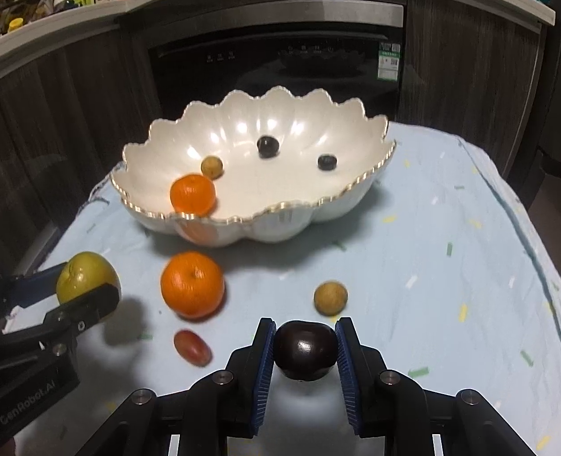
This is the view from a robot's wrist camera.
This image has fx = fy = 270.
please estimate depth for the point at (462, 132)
19.6 inches.
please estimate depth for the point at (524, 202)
17.8 inches.
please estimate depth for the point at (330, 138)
12.8 inches.
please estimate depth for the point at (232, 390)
2.7 inches.
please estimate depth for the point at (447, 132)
20.1 inches.
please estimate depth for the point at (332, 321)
6.8 inches.
